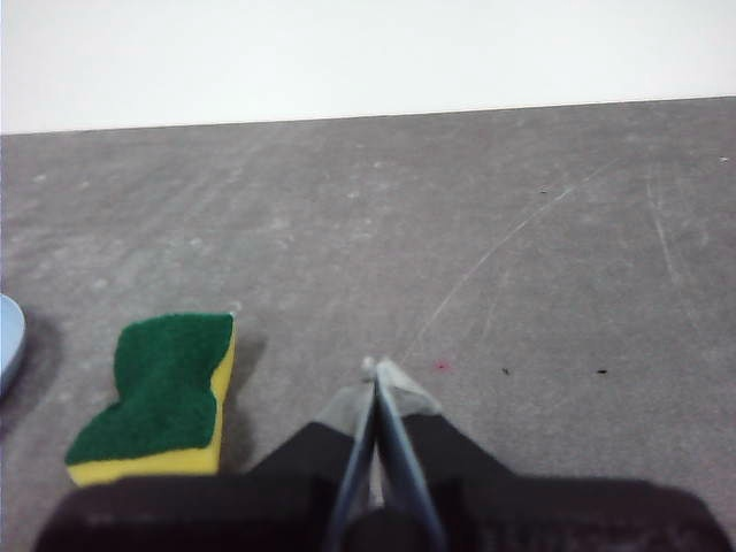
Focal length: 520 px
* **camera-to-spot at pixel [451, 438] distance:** 91 mm
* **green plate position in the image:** green plate not visible
